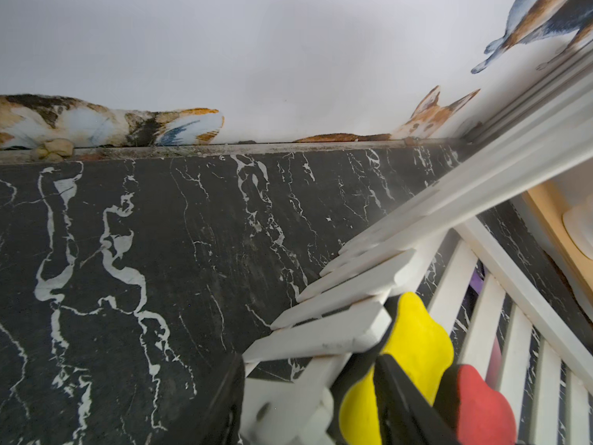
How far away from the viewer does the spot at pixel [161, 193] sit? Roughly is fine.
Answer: The depth is 25 cm.
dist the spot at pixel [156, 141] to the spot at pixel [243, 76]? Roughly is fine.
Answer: That's roughly 11 cm.
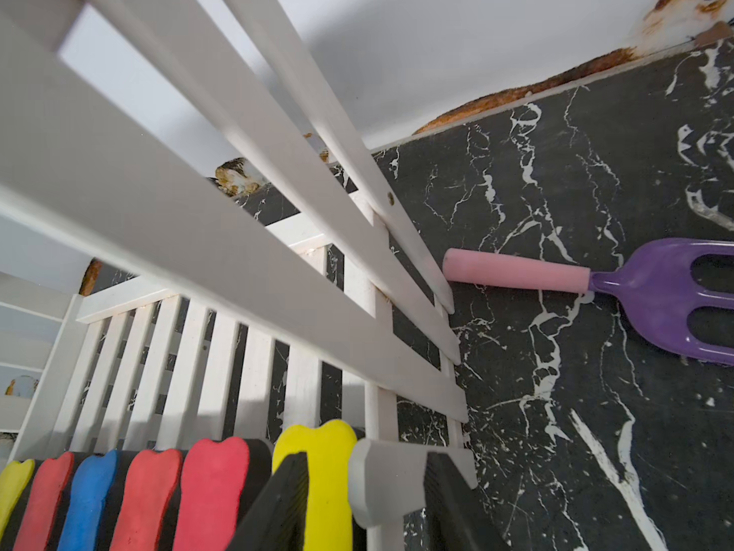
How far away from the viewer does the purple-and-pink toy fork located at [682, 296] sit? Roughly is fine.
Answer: The depth is 21 cm.
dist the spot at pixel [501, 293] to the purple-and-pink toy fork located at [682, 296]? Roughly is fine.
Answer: That's roughly 11 cm.
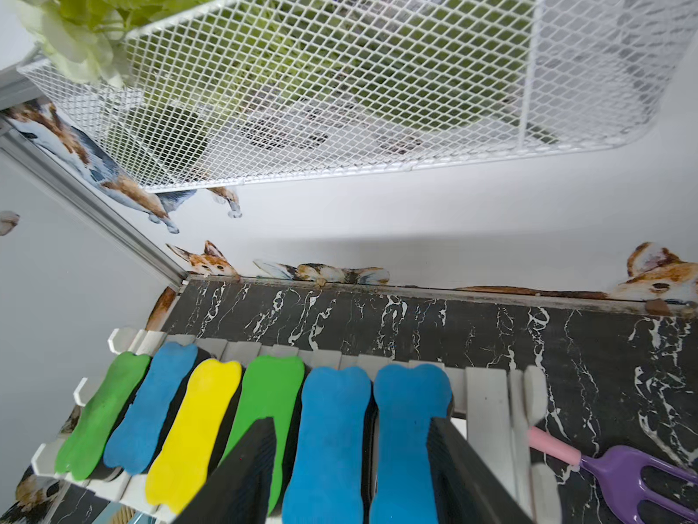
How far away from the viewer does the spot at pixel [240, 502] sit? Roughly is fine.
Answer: The depth is 6 cm.
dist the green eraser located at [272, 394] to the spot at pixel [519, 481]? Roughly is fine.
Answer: That's roughly 13 cm.
